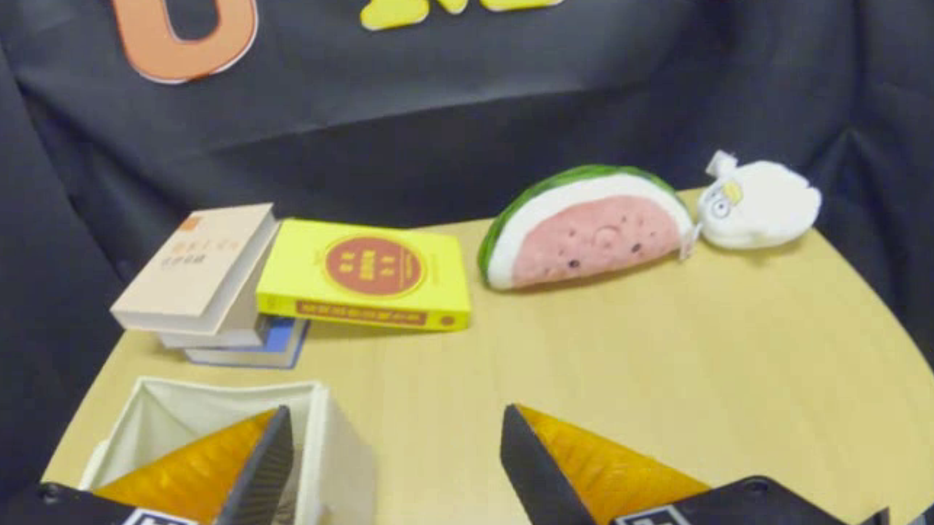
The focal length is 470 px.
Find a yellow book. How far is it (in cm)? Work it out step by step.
Position in the image: (359, 275)
Edges: (265, 265), (466, 285)
Apparent size = √((466 − 265)² + (285 − 265)²) = 202 px
True size ≈ 26.7 cm
Distance from the camera = focal length × true size / apparent size = 470 × 26.7 / 202 = 62.1 cm
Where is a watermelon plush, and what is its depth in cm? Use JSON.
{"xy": [599, 220], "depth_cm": 56.9}
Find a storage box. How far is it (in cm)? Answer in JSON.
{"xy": [179, 413], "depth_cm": 38.2}
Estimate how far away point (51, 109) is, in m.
0.785
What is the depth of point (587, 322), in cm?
55.3
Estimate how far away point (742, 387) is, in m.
0.380
